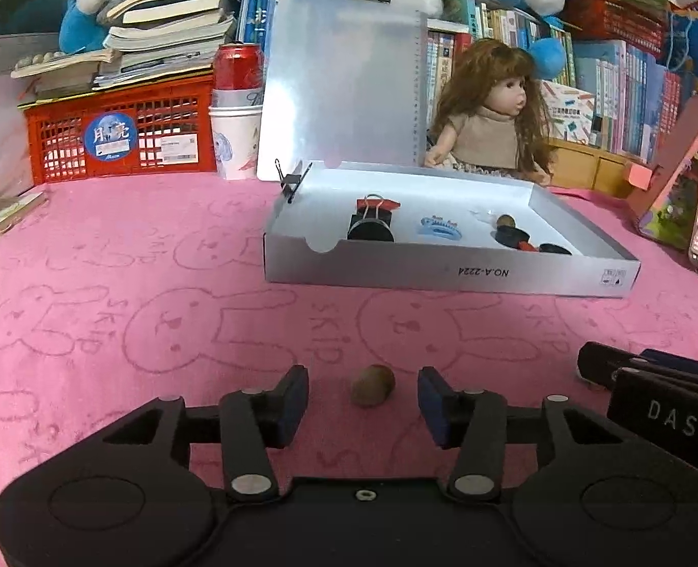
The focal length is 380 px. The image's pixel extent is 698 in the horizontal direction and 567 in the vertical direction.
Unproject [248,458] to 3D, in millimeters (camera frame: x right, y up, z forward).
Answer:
(-20, -34, 68)

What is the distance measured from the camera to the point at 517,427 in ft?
0.29

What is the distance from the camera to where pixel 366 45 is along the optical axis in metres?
0.46

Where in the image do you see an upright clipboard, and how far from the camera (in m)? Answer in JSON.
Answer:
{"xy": [342, 83], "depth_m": 0.463}

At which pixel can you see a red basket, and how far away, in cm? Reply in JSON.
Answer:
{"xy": [117, 134], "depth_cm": 48.0}

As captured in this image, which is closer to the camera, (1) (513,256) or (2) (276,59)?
(1) (513,256)

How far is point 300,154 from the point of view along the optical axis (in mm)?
465

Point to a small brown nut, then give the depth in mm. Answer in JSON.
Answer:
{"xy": [372, 392], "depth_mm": 165}

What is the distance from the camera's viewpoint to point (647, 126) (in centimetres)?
54.6

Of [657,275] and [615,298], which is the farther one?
[657,275]

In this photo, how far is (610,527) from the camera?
40 mm

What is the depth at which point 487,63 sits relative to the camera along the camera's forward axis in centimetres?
40.3

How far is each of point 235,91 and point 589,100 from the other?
56.9cm

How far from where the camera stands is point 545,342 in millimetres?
212

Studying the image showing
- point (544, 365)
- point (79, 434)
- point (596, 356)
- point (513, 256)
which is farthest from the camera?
point (513, 256)

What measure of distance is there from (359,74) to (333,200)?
212mm

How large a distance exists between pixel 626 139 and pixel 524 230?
45.9cm

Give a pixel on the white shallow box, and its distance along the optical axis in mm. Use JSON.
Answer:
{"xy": [448, 274], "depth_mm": 249}

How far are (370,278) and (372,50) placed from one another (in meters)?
0.39

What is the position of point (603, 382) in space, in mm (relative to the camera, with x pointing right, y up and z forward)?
(129, -51, 157)

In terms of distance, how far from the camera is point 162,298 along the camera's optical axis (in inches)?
8.99

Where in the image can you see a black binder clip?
[371, 220]
